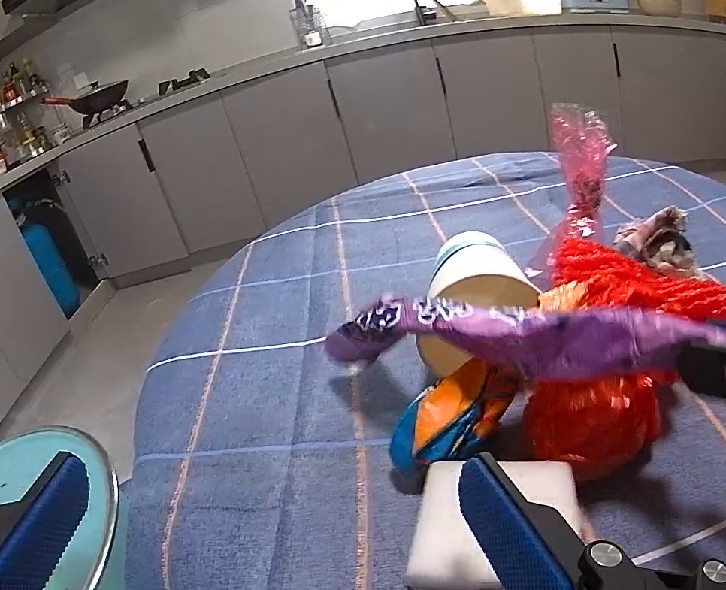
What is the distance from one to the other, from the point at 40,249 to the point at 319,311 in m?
1.855

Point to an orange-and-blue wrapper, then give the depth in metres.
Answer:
[452, 413], 0.180 metres

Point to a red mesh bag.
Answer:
[617,391]

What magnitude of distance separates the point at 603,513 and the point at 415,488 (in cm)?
8.4

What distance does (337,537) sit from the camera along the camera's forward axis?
16.8 cm

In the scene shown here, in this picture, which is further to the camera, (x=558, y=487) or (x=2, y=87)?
(x=2, y=87)

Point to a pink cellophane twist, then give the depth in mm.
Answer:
(584, 166), 268 mm

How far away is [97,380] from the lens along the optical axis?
4.611ft

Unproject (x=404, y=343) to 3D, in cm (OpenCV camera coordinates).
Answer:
(2.6, 2.9, 28.5)

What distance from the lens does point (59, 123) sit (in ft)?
6.765

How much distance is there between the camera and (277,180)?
1848mm

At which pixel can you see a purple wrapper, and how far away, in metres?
(518, 331), 0.165 metres

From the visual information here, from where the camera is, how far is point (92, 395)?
1.324m

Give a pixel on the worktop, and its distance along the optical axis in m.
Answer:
(271, 361), 0.286 m

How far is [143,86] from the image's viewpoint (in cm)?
207.5

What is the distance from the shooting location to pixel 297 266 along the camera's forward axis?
1.304 ft

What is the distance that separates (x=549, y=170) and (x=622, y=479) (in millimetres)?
388

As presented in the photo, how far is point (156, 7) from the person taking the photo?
6.179ft

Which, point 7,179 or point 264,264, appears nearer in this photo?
point 264,264

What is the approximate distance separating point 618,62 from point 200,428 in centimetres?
215.8

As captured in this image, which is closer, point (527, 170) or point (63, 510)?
point (63, 510)

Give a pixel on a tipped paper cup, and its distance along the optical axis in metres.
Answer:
(479, 286), 0.215 metres

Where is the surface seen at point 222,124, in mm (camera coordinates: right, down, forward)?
(-536, -691, 1706)
